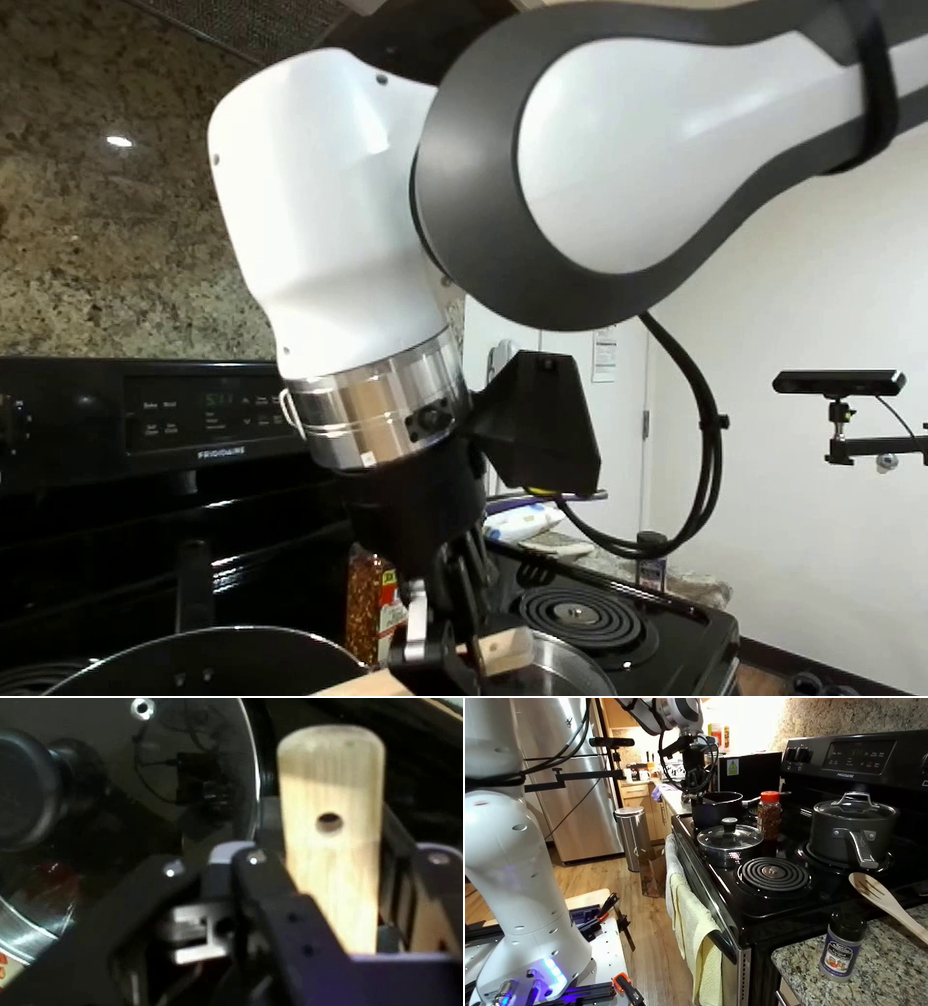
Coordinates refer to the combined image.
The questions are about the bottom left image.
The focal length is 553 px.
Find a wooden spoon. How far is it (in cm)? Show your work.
Position in the image: (333, 874)
Endpoints: (283, 838), (380, 841)
Size in the image = √((380 - 283)² + (841 - 838)²) = 97 px
Real size ≈ 2.6 cm
Distance from the camera = focal length · real size / size in the image = 553 · 2.6 / 97 = 14.8 cm
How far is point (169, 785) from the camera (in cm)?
27.3
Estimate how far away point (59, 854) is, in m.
0.303
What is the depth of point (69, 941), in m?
0.096
